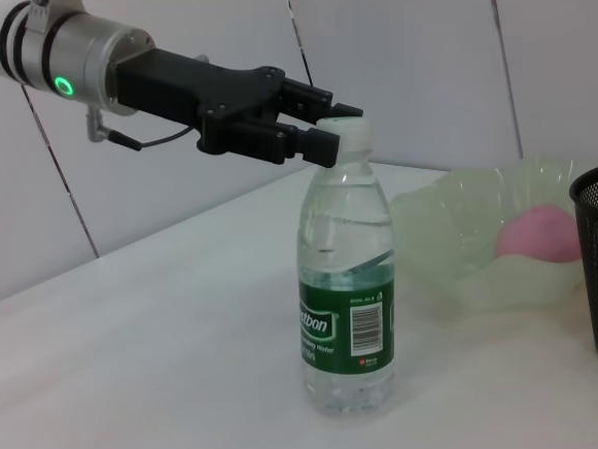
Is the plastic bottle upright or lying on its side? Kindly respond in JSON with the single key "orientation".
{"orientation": "upright"}
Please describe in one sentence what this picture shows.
A black robotic gripper is positioned at the cap of a clear plastic bottle with a green label on a white table, with a translucent pale green bowl holding a pink object and part of a black mesh container to the right.
Tell me how far into the scene the bottle at 345,300 sits, measured from the camera.
roughly 14.6 inches
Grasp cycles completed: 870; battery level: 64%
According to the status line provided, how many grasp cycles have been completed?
870 grasp cycles
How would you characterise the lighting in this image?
Bright and fairly even.
